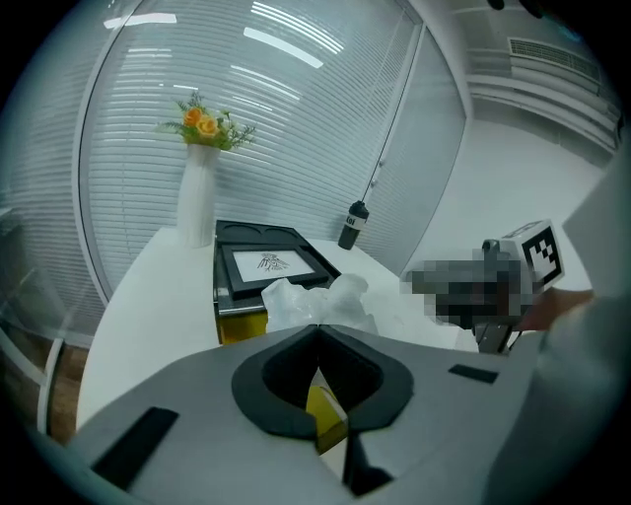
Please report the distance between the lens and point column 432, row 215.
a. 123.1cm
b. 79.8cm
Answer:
a
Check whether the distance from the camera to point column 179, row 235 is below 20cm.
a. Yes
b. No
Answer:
b
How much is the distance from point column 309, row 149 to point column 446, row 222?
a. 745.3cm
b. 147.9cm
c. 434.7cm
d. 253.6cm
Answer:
b
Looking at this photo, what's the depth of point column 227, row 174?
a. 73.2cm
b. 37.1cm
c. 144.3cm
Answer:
b
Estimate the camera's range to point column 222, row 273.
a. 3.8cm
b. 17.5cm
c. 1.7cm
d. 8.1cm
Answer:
b
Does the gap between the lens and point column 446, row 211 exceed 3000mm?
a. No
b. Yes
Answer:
a
